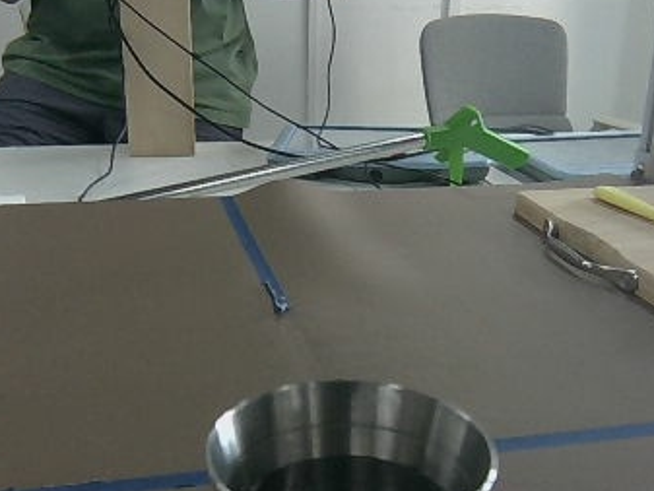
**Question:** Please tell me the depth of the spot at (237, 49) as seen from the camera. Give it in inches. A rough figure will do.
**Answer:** 66 in

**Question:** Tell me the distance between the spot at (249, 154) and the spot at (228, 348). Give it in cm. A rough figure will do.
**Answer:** 88 cm

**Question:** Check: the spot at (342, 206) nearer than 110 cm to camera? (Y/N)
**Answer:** Y

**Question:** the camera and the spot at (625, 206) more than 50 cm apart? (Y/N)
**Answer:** Y

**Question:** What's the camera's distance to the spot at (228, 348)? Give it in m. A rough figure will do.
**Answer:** 0.46 m

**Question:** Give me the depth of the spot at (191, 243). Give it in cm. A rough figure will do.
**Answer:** 61 cm

